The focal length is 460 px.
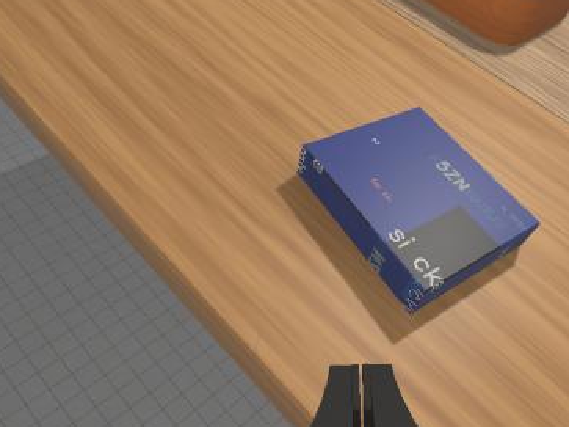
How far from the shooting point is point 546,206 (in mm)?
278

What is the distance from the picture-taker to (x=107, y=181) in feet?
0.836

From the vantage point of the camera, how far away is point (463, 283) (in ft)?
0.770

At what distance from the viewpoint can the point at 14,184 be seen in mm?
1083

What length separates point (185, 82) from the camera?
313 mm

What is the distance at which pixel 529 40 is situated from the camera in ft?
1.346

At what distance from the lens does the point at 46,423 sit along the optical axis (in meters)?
0.786

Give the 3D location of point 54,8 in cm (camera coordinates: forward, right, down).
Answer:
(34.6, -15.4, -13.8)

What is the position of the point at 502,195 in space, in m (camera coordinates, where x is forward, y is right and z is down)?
(0.247, 0.123, -0.010)

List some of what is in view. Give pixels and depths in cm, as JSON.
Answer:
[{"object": "box", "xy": [414, 204], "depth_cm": 23.5}]

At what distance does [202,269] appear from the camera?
0.227 m
